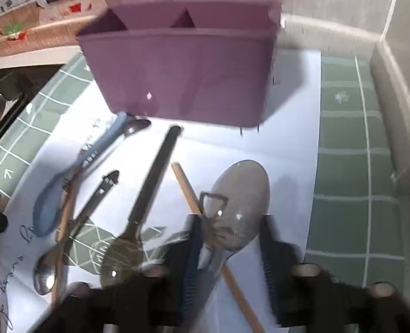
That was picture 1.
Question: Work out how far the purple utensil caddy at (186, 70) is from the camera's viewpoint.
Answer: 7.9 inches

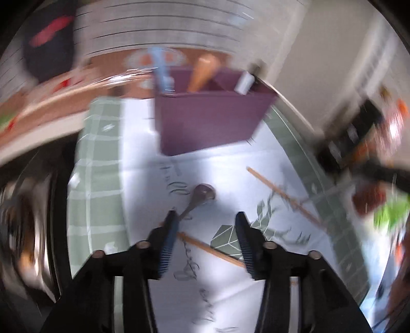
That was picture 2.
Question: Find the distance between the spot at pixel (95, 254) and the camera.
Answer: 2.4 inches

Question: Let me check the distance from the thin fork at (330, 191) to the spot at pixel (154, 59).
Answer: 15.2 inches

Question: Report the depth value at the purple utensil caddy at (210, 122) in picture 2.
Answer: 8.0 inches

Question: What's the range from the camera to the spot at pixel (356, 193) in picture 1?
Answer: 7.0 inches

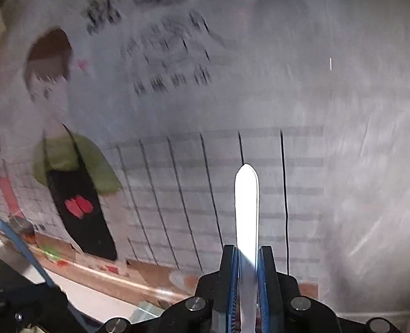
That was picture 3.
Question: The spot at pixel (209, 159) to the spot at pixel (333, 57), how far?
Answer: 6.3 inches

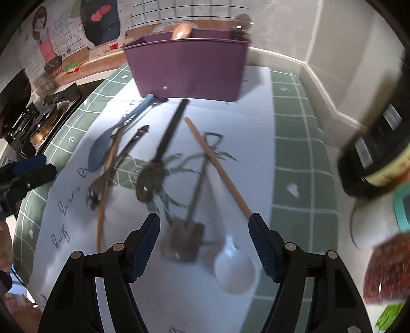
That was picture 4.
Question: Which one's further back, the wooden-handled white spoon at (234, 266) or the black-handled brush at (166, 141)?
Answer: the black-handled brush

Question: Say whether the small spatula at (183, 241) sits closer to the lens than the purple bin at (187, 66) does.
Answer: yep

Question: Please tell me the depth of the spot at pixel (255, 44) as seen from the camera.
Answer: 9.8 inches

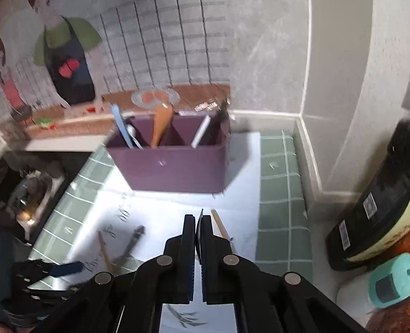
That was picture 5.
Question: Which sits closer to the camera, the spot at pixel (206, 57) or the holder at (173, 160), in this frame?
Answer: the holder at (173, 160)

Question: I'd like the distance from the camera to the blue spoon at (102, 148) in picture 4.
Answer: 7.0 inches

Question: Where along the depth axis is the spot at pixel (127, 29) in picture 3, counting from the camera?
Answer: 10.1 inches

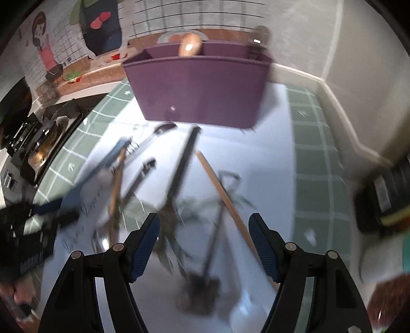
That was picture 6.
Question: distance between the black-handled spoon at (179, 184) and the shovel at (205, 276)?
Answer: 4.0 inches

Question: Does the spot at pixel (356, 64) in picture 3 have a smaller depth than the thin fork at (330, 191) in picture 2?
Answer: yep

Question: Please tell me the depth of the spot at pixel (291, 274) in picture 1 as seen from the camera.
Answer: 3.0 inches

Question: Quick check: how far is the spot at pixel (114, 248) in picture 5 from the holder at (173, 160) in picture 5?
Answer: 6.7 inches

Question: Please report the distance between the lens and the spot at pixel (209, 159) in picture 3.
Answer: 10.7 inches

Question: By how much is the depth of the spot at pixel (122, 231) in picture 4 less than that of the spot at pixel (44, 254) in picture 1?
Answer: 1.9 inches

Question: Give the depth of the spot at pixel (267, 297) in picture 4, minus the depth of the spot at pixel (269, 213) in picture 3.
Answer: -6.4 inches

